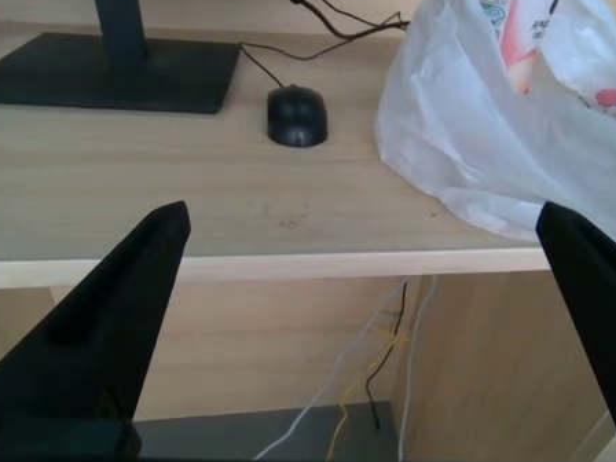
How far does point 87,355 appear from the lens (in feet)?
0.258

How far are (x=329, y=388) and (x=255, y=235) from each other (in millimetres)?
960

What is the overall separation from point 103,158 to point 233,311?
0.648 metres

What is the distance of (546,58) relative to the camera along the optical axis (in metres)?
0.410

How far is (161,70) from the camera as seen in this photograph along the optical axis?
1.508ft

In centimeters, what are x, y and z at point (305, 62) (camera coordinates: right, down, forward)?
(-0.1, -20.2, 53.8)

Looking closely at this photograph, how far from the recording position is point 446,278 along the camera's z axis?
2.576 ft

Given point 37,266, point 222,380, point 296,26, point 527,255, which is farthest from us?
point 222,380

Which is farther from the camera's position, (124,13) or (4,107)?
(124,13)

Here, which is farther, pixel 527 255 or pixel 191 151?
pixel 191 151

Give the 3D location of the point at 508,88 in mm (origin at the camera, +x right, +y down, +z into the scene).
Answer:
(123, -87, 266)

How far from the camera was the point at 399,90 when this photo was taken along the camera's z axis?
32.9 cm

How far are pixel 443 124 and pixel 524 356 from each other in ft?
1.375

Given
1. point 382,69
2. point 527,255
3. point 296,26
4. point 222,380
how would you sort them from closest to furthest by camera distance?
point 527,255 → point 382,69 → point 296,26 → point 222,380

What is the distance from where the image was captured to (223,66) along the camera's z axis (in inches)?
18.97

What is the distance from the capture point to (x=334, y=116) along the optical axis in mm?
421

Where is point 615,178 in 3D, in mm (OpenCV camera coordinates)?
(159, -27, 221)

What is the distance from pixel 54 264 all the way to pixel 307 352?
0.858 meters

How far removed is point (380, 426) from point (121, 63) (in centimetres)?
100.6

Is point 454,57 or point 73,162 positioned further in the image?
point 73,162

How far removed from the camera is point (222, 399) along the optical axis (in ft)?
3.720

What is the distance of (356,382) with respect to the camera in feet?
3.681

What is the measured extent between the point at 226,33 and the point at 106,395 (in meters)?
0.616
